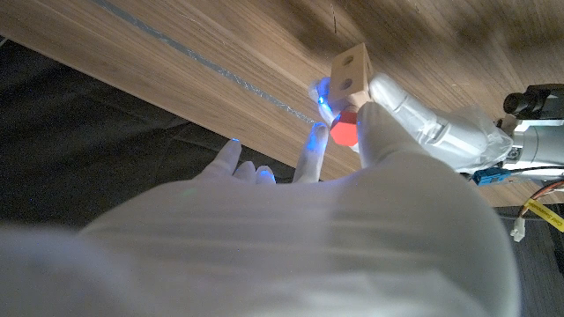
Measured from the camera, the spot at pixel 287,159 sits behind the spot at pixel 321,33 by 41 cm.
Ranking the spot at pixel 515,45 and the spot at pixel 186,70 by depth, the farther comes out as the spot at pixel 186,70.
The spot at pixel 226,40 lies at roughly 33 cm from the camera.
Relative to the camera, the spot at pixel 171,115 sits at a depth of 56 cm.
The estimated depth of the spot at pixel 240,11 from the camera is 28 cm.
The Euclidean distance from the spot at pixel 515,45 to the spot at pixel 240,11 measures 37 cm.
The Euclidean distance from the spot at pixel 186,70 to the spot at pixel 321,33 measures 28 cm.
